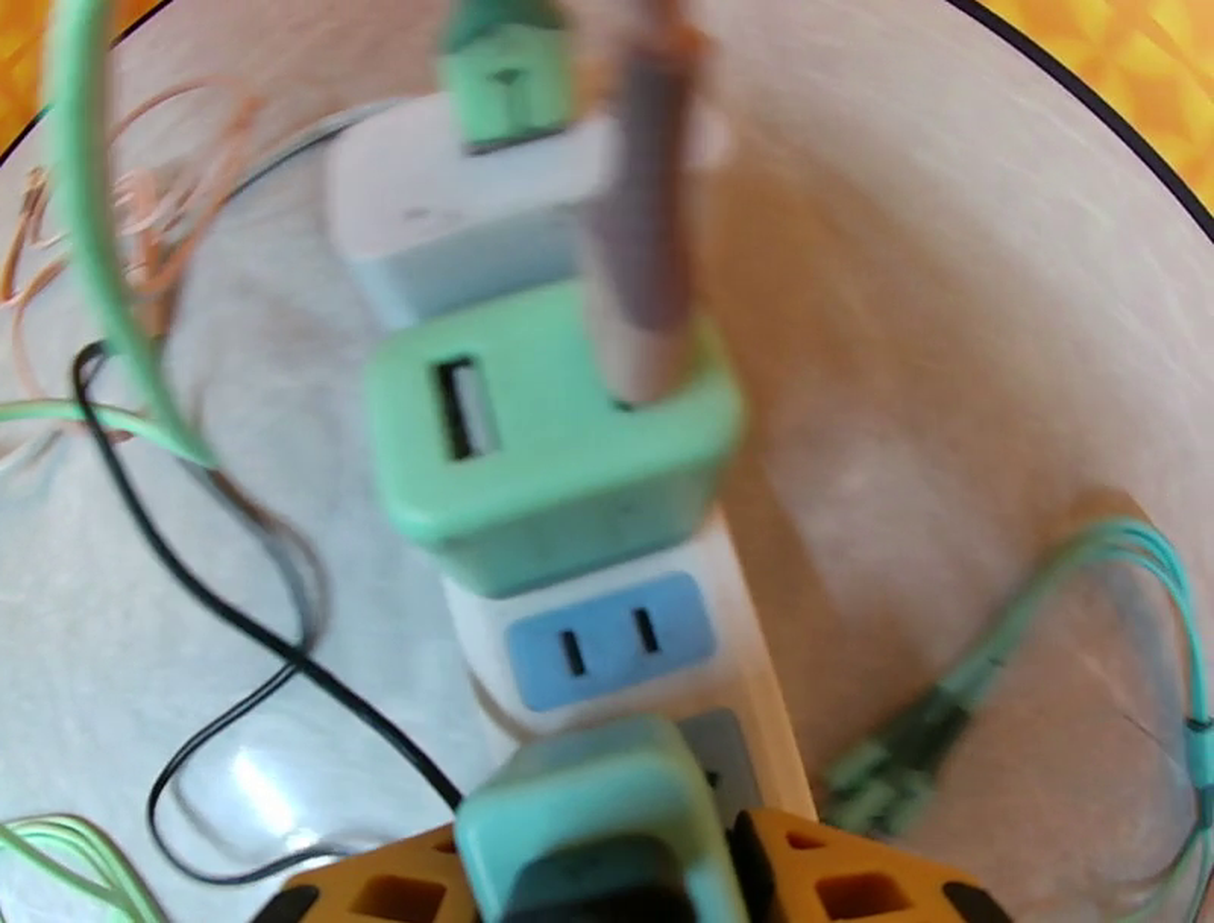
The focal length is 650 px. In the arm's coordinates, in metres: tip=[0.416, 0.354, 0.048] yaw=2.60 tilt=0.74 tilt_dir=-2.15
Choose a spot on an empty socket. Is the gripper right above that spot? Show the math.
Empty socket: pixel (607, 639)
Spot straight below the gripper: (644, 814)
Error right in the picture ≈ -0.006 m
Error up in the picture ≈ 0.028 m
Picture right, in the arm's axes = (cos(yaw), sin(yaw)) = (cos(2.60), sin(2.60)) = (-0.857, 0.516)
Picture up, in the arm's axes = (-sin(yaw), cos(yaw)) = (-0.516, -0.857)
Move = error right × picture right + error up × picture up = -0.006 × (-0.857, 0.516) + 0.028 × (-0.516, -0.857) = (-0.009, -0.027) m
New position = tip + move = (0.416, 0.354) + (-0.009, -0.027) = (0.407, 0.327) m
Length of the move = √((-0.009)² + (-0.027)²) = 0.028 m
Lined up (within 0.02 m)? 0.028 ≥ 0.02, so no
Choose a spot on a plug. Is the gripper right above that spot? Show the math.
Plug: pixel (583, 805)
Spot straight below the gripper: (644, 814)
Error right in the picture ≈ -0.008 m
Error up in the picture ≈ 0.009 m
Picture right, in the arm's axes = (cos(yaw), sin(yaw)) = (cos(2.60), sin(2.60)) = (-0.857, 0.516)
Picture up, in the arm's axes = (-sin(yaw), cos(yaw)) = (-0.516, -0.857)
Move = error right × picture right + error up × picture up = -0.008 × (-0.857, 0.516) + 0.009 × (-0.516, -0.857) = (0.002, -0.012) m
New position = tip + move = (0.416, 0.354) + (0.002, -0.012) = (0.418, 0.342) m
Length of the move = √(0.002² + (-0.012)²) = 0.012 m
Lined up (within 0.02 m)? 0.012 < 0.02, so yes
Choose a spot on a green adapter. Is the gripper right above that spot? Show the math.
Green adapter: pixel (547, 441)
Spot straight below the gripper: (644, 814)
Error right in the picture ≈ -0.012 m
Error up in the picture ≈ 0.047 m
Picture right, in the arm's axes = (cos(yaw), sin(yaw)) = (cos(2.60), sin(2.60)) = (-0.857, 0.516)
Picture up, in the arm's axes = (-sin(yaw), cos(yaw)) = (-0.516, -0.857)
Move = error right × picture right + error up × picture up = -0.012 × (-0.857, 0.516) + 0.047 × (-0.516, -0.857) = (-0.014, -0.046) m
New position = tip + move = (0.416, 0.354) + (-0.014, -0.046) = (0.402, 0.308) m
Length of the move = √((-0.014)² + (-0.046)²) = 0.048 m
Lined up (within 0.02 m)? 0.048 ≥ 0.02, so no
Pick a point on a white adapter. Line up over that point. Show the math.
White adapter: pixel (456, 228)
Spot straight below the gripper: (644, 814)
Error right in the picture ≈ -0.025 m
Error up in the picture ≈ 0.075 m
Picture right, in the arm's axes = (cos(yaw), sin(yaw)) = (cos(2.60), sin(2.60)) = (-0.857, 0.516)
Picture up, in the arm's axes = (-sin(yaw), cos(yaw)) = (-0.516, -0.857)
Move = error right × picture right + error up × picture up = -0.025 × (-0.857, 0.516) + 0.075 × (-0.516, -0.857) = (-0.017, -0.077) m
New position = tip + move = (0.416, 0.354) + (-0.017, -0.077) = (0.399, 0.277) m
Length of the move = √((-0.017)² + (-0.077)²) = 0.079 m
Lined up before the move (within 0.02 m)? 0.079 ≥ 0.02, so no
